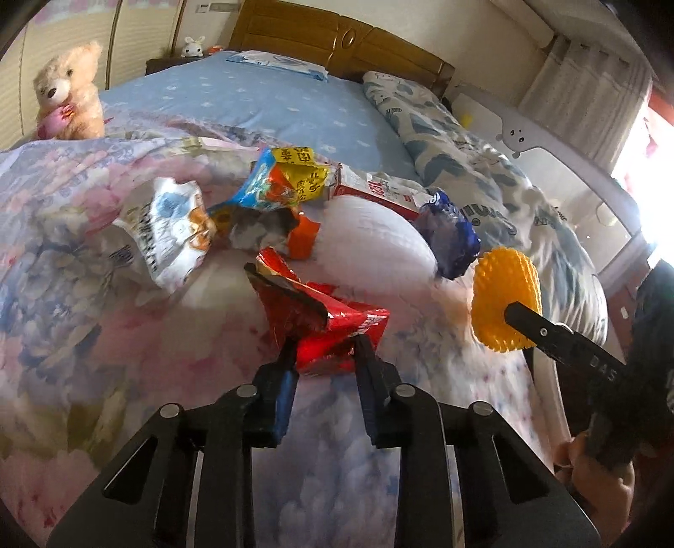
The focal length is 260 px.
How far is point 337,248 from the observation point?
15.3 cm

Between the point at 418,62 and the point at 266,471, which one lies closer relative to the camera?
the point at 266,471

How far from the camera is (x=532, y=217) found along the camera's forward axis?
444mm

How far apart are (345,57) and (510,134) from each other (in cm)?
131.7

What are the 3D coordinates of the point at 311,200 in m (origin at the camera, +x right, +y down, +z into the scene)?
(-0.012, -0.071, 0.236)

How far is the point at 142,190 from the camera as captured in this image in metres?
0.121

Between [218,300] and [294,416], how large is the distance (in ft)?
0.263

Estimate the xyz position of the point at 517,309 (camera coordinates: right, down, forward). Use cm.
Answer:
(14.4, 2.4, 15.4)

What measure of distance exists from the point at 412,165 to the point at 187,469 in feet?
2.609

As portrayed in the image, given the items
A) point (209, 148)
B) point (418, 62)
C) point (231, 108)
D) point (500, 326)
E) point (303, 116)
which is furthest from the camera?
point (418, 62)

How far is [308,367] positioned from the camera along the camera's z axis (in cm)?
11.4

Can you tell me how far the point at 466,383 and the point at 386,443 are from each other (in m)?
0.136

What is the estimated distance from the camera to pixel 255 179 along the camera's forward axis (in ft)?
0.538

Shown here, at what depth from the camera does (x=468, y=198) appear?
39.2 centimetres

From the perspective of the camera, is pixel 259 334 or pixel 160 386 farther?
pixel 259 334

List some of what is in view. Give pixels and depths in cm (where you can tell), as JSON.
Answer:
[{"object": "blue wrapper", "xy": [450, 236], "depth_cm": 21.3}, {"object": "white wrapper", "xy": [164, 227], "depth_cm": 12.2}, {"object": "teddy bear", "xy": [69, 92]}, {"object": "white foam net", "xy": [378, 240]}, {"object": "crumpled red snack wrapper", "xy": [323, 315], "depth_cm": 9.9}, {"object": "blue-yellow-orange snack bag", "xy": [286, 181], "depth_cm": 19.3}]

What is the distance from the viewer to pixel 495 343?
0.176 meters

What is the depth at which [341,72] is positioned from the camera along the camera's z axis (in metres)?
1.548
